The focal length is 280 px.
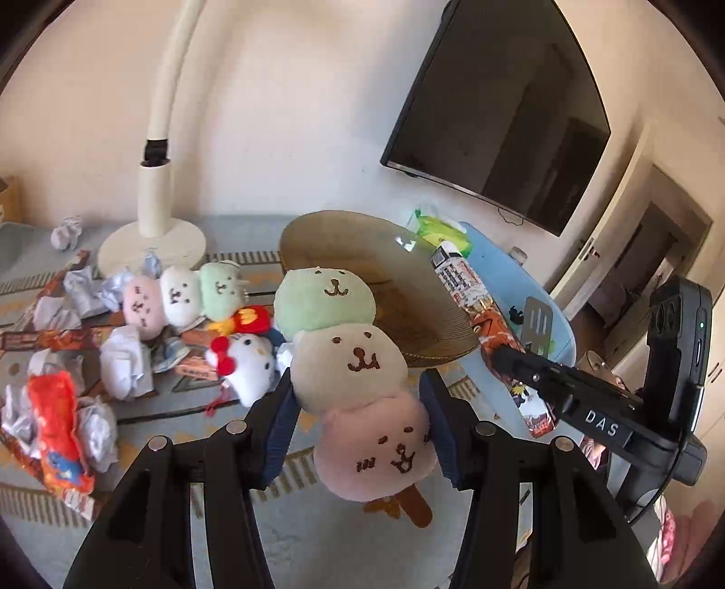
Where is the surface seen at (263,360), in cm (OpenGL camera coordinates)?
(-7.7, -4.7, -21.3)

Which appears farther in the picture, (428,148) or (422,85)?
(428,148)

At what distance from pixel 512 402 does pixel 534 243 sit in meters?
1.024

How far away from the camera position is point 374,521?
0.559ft

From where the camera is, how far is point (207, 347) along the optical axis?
0.215 meters

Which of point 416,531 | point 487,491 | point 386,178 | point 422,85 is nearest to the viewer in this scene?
point 487,491

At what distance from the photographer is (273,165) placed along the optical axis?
1.280 ft

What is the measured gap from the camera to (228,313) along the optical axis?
0.226 metres

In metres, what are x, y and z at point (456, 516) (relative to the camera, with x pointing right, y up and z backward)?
(0.089, -0.196, -0.188)

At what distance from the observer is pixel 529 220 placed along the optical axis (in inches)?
27.15

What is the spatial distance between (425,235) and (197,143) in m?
0.455

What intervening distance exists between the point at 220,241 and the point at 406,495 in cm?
38.6

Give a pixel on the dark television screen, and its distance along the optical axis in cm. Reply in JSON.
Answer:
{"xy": [512, 123], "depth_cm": 39.8}

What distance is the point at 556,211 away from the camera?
29.09 inches

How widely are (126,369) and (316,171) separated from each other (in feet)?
1.345

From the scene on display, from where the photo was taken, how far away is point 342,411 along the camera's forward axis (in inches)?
3.68

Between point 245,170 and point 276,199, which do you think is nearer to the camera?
point 245,170

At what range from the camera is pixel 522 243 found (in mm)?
993
